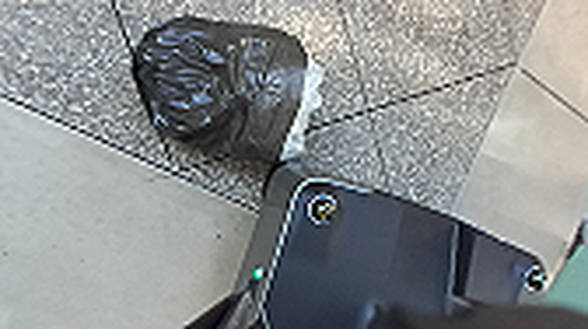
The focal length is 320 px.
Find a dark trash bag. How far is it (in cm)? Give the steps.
Position in the image: (218, 71)
Opposite edges: (135, 69), (300, 102)
Apparent span = sqrt((300 - 135)^2 + (102 - 69)^2) = 168 px
Real span ≈ 34.6 cm
Depth = focal length * real span / apparent span = 320 * 34.6 / 168 = 65.9 cm
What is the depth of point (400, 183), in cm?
95.8
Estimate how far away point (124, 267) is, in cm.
74.6
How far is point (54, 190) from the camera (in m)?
0.70
